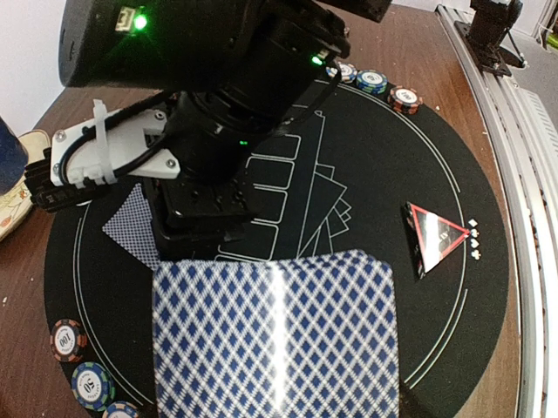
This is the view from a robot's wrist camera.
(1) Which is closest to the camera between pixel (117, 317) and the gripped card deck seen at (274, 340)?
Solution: gripped card deck seen at (274, 340)
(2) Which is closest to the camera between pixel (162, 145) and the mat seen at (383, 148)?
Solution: pixel (162, 145)
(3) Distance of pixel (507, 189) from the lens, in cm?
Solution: 26.4
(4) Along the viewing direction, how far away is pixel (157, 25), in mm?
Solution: 68
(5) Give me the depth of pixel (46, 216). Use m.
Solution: 0.271
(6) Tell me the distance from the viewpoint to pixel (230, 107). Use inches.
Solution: 5.3
